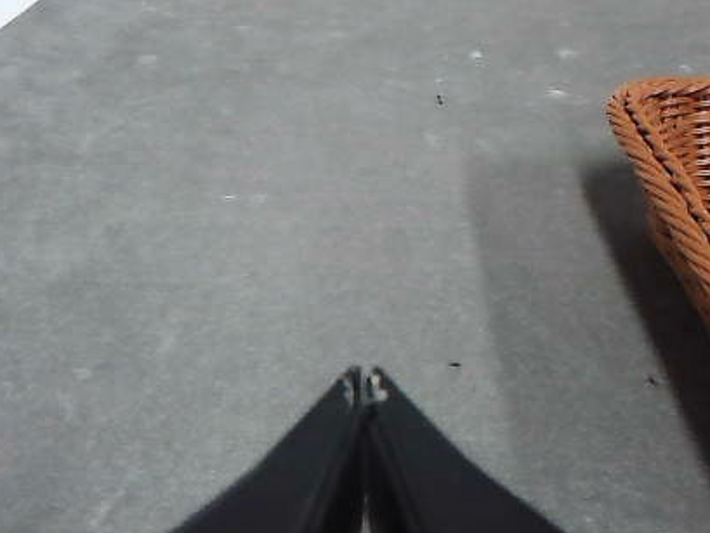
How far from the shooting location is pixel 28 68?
55.7 cm

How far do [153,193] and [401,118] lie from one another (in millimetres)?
160

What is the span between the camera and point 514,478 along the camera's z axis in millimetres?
261

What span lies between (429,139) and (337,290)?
152 millimetres

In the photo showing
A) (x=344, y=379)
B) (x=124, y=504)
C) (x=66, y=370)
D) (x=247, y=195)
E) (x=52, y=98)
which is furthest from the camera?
(x=52, y=98)

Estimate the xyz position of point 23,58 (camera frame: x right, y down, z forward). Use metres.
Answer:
(-0.241, -0.152, 0.574)

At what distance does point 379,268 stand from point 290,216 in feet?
0.204

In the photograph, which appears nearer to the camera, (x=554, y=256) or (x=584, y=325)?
(x=584, y=325)

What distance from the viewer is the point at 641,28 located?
60.7cm

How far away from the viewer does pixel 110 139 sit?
0.464 metres

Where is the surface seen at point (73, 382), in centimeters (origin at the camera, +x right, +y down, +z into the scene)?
(-10.5, 4.4, 30.0)

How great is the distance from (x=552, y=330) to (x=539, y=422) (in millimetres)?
51

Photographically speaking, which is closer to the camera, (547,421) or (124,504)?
(124,504)

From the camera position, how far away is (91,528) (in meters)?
0.248

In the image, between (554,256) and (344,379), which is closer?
(344,379)

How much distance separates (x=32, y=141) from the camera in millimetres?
463

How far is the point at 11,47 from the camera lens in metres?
0.593

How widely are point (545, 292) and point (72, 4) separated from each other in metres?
0.526

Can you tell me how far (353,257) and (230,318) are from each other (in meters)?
0.066

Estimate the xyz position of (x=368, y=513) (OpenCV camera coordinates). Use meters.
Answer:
(0.002, 0.037, 0.119)

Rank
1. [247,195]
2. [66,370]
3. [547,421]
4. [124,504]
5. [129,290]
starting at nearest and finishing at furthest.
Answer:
1. [124,504]
2. [547,421]
3. [66,370]
4. [129,290]
5. [247,195]

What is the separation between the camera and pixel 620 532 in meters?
0.244

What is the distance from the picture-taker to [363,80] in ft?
1.739
